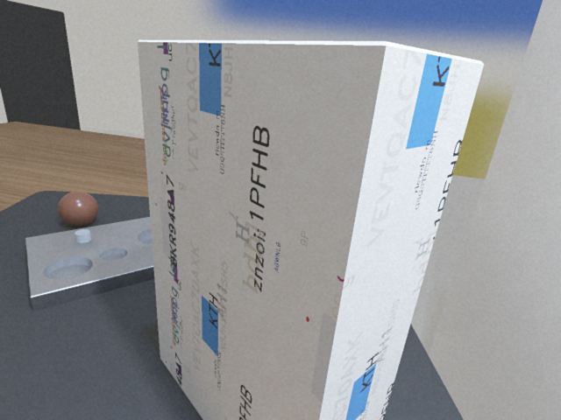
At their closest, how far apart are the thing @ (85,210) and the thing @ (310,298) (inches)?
9
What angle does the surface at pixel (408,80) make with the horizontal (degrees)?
90
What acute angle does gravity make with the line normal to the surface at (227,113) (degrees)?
90
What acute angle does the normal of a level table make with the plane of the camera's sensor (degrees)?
22
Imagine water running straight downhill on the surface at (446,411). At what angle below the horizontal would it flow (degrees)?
0
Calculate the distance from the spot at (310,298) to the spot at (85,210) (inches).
15
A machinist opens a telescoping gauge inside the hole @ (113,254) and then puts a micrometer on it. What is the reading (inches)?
1
